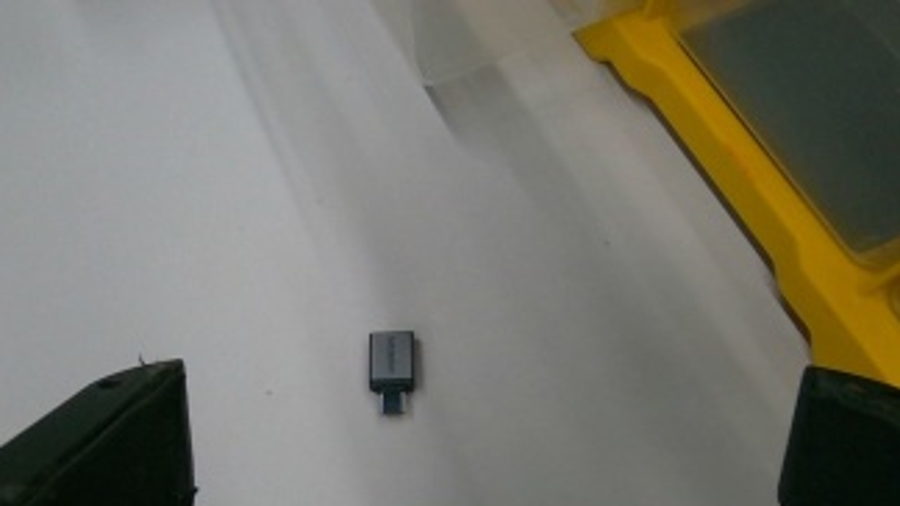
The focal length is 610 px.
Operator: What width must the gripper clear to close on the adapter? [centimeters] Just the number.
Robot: 1.4
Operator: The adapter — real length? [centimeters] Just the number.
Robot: 2.6
